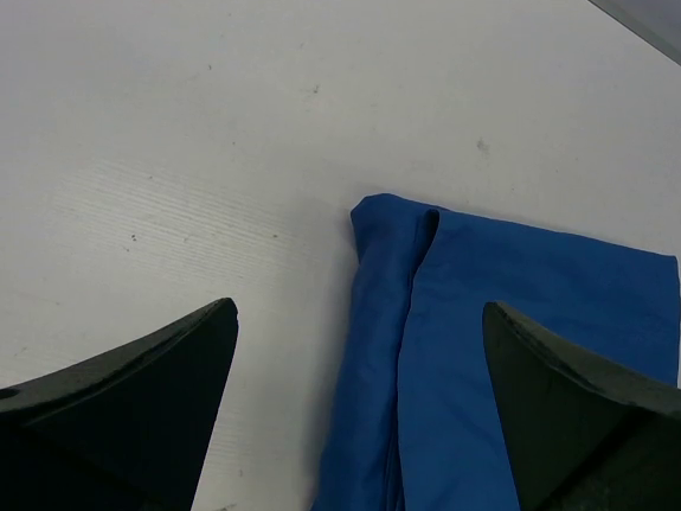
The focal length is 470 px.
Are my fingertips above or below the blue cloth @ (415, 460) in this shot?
The fingertips appear above the blue cloth @ (415, 460) in the shot.

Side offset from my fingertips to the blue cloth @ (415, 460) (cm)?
Looks like 3.3 cm to the right.

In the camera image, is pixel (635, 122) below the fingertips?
No.

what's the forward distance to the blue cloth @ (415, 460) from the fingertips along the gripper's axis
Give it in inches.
That'd be 0.7 in.

